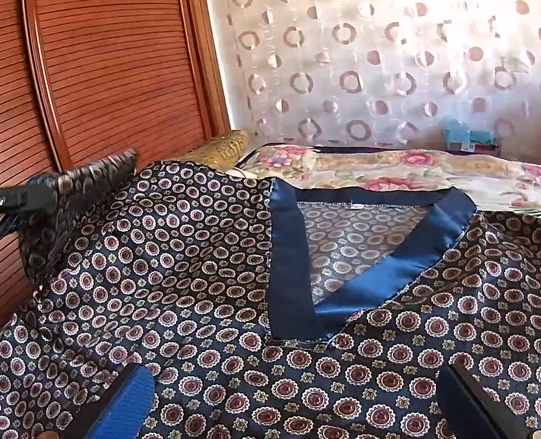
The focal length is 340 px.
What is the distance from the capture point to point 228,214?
42.4cm

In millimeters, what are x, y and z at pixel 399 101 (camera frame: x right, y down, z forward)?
(759, -738, 1901)

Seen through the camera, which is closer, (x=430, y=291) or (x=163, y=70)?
(x=430, y=291)

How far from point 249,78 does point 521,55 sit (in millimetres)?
1733

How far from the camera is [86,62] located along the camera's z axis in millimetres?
863

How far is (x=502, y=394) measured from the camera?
6.37 inches

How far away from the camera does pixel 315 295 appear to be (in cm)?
28.9

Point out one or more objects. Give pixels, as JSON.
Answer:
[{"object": "slatted wooden wardrobe", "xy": [22, 60]}, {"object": "sleeve", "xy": [88, 192]}]

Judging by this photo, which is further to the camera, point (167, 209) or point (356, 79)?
point (356, 79)

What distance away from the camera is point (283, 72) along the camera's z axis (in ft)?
6.98

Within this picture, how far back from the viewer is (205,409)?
196 mm

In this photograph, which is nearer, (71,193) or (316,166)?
(71,193)

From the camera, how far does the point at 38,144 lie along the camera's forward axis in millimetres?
759

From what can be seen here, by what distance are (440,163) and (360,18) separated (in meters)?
1.11

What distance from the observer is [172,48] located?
47.20 inches

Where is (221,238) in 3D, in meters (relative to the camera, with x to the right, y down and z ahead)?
(-0.056, 0.021, 0.393)

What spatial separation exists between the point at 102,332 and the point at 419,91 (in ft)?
6.72

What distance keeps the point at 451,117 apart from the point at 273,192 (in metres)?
1.81
